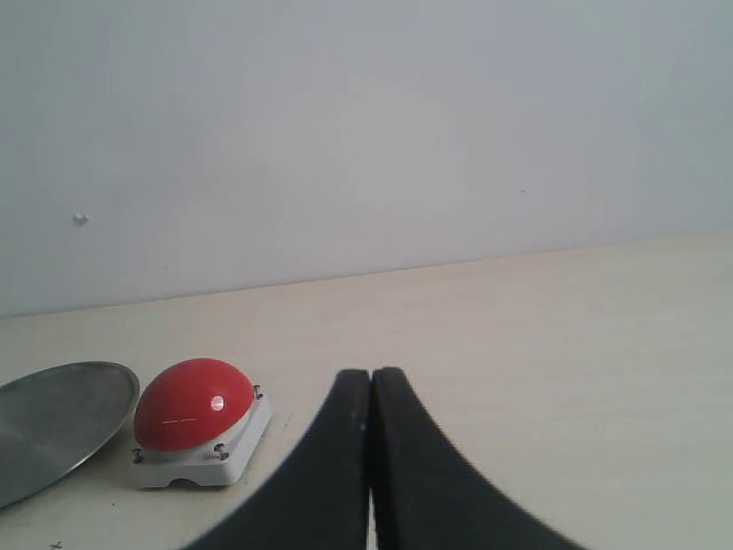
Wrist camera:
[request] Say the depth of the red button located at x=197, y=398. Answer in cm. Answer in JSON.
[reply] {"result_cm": 41.3}
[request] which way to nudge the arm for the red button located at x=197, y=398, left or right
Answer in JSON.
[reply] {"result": "left"}
